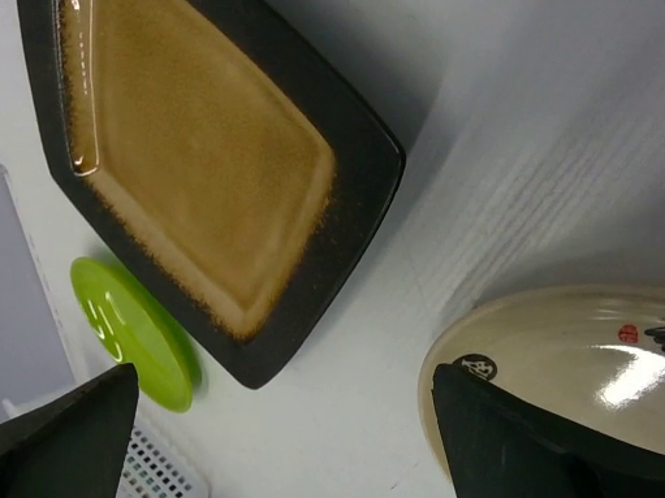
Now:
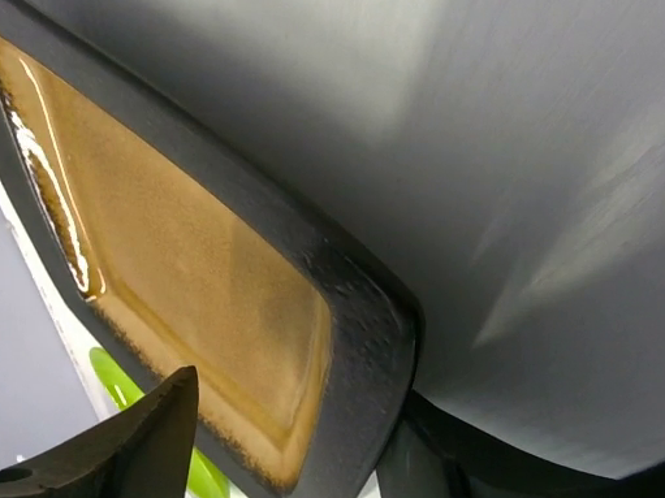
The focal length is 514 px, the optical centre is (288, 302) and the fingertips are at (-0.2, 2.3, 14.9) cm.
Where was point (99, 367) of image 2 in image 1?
[78, 282]
